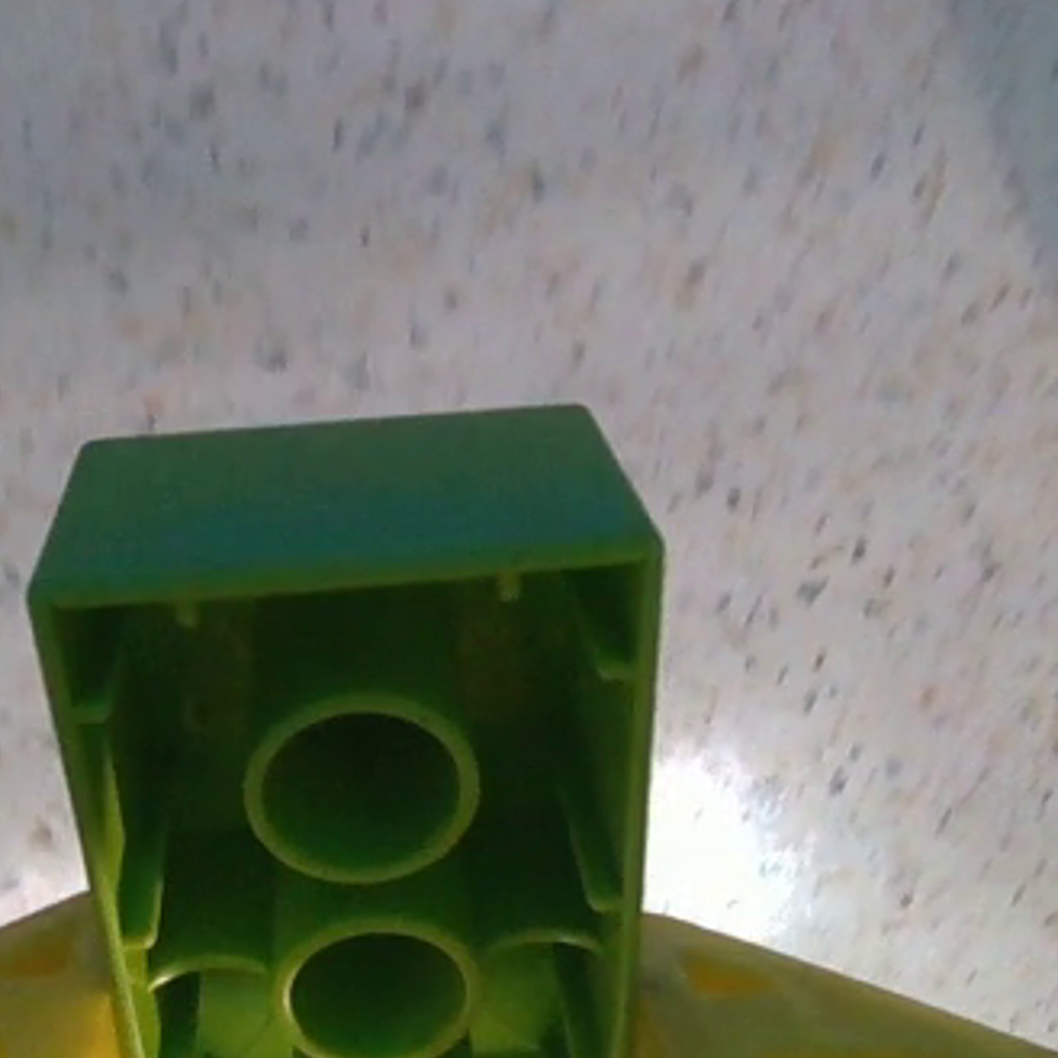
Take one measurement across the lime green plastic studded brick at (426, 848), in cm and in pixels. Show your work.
Real size: about 3.1 cm
Endpoints: (85, 848), (641, 848)
Size in the image = 641 - 85 = 556 px
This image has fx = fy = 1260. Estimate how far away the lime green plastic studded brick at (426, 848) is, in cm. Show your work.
Depth = focal length * real size / size in the image = 1260 * 3.1 / 556 = 7.0 cm
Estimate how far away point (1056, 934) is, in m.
0.222
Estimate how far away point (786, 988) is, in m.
0.075
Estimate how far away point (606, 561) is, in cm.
6.4
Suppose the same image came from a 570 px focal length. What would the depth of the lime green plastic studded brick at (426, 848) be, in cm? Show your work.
Depth = focal length * real size / size in the image = 570 * 3.1 / 556 = 3.2 cm
